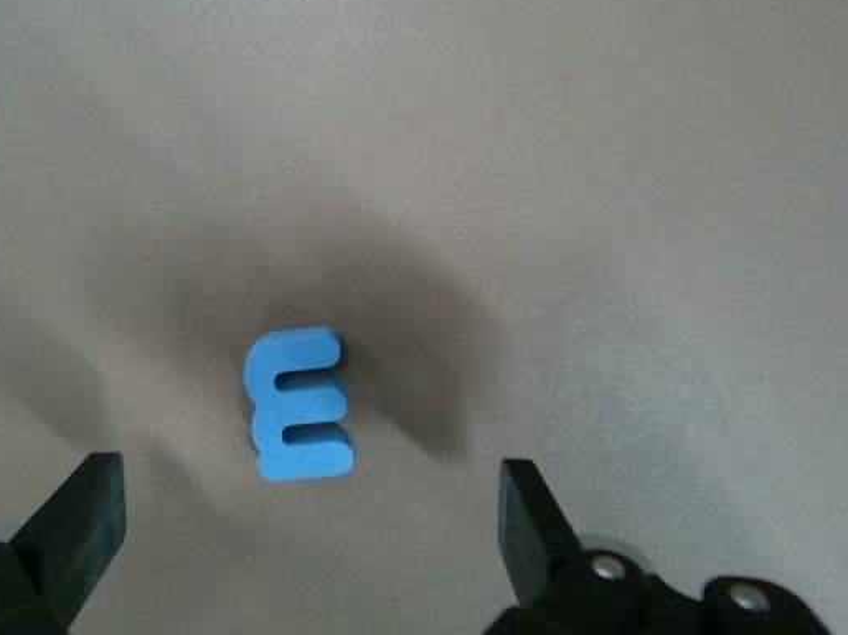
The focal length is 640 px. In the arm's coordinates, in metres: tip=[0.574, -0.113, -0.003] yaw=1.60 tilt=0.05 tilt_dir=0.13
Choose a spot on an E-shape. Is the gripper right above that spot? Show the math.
E-shape: pixel (299, 441)
Where the gripper would land: (314, 479)
Offset right in the picture ≈ -0.003 m
Offset up in the picture ≈ 0.014 m
Picture right, in the arm's axes = (cos(yaw), sin(yaw)) = (cos(1.60), sin(1.60)) = (-0.029, 1.000)
Picture up, in the arm's axes = (-sin(yaw), cos(yaw)) = (-1.000, -0.029)
Move = offset right × picture right + offset up × picture up = -0.003 × (-0.029, 1.000) + 0.014 × (-1.000, -0.029) = (-0.014, -0.003) m
New position = tip + move = (0.574, -0.113) + (-0.014, -0.003) = (0.560, -0.116) m
Distance to move = √((-0.014)² + (-0.003)²) = 0.014 m
Lined up (within 0.02 m)? 0.014 < 0.02, so yes
